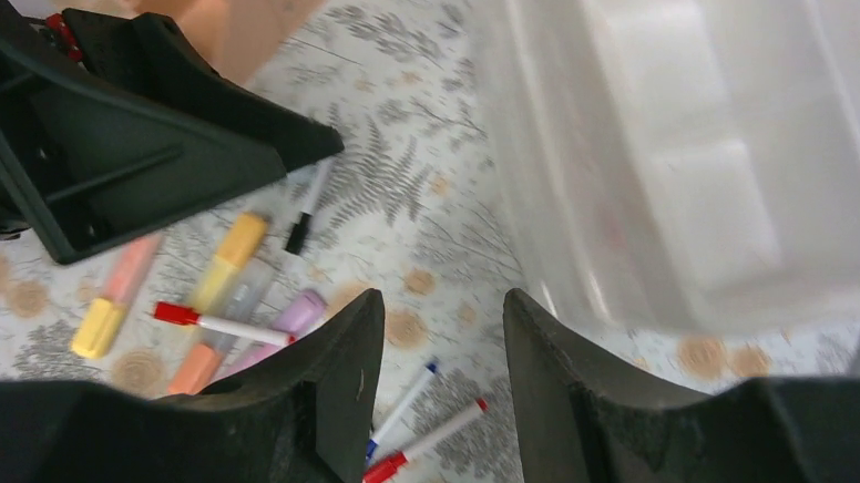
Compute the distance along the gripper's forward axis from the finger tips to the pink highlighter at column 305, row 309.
about 10.9cm

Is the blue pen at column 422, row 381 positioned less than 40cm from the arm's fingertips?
yes

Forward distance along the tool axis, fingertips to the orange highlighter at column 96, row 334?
about 8.9cm

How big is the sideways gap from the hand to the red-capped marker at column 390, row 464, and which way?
left: 4.0cm

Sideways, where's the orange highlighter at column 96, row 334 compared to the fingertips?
left: 25.6cm

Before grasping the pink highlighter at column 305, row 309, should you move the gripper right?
no

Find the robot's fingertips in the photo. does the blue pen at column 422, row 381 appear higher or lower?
lower

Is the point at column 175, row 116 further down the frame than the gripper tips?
no

